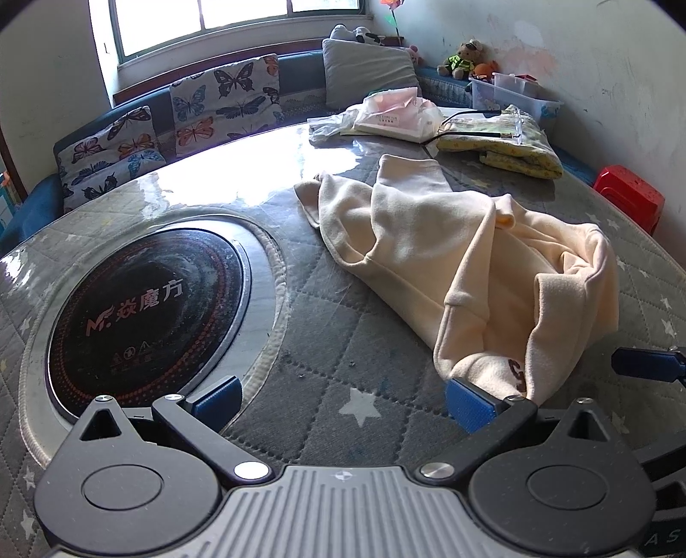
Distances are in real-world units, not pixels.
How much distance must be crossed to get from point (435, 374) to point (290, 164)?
0.34 m

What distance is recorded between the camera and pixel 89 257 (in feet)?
0.99

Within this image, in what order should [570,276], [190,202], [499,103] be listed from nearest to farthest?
[570,276] < [190,202] < [499,103]

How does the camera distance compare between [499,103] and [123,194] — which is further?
[499,103]

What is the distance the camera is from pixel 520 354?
0.595ft

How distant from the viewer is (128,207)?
37.1 centimetres

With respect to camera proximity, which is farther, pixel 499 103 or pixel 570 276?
pixel 499 103

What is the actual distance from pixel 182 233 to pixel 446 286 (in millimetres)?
277

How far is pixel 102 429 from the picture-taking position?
0.232ft

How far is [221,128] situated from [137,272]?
4.859 ft

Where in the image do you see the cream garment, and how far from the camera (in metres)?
(471, 256), 0.184 metres

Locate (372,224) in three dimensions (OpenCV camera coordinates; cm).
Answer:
(2.0, -5.7, 23.1)

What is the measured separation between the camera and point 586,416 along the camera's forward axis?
0.234 ft

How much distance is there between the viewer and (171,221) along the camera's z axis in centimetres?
33.0

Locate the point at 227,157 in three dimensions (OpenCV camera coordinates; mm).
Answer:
(-185, -226, 440)

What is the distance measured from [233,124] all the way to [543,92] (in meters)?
1.63

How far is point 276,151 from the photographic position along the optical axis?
43.3 centimetres

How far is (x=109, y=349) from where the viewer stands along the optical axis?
21.5 centimetres

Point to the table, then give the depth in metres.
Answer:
(326, 327), 0.217 metres
